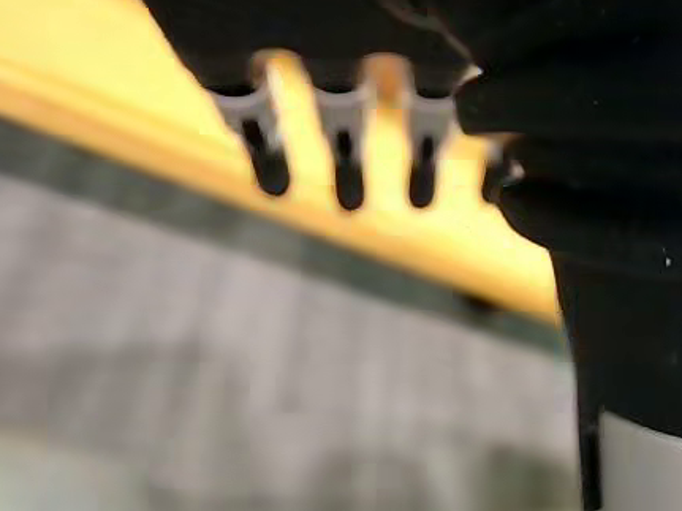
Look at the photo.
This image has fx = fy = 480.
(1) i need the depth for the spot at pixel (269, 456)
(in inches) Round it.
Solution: Estimated at 21 in.
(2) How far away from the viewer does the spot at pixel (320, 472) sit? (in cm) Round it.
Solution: Looks like 54 cm.
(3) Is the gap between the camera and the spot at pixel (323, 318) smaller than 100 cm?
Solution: yes
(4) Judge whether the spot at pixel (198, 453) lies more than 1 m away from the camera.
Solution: no
